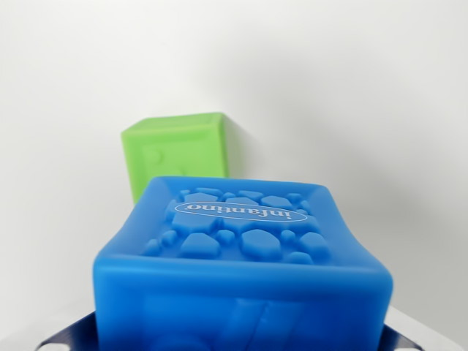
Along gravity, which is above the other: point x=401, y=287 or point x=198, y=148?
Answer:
Point x=198, y=148
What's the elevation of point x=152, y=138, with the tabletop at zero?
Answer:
5.2 cm
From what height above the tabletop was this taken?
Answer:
25.4 cm
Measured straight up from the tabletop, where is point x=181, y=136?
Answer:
5.1 cm
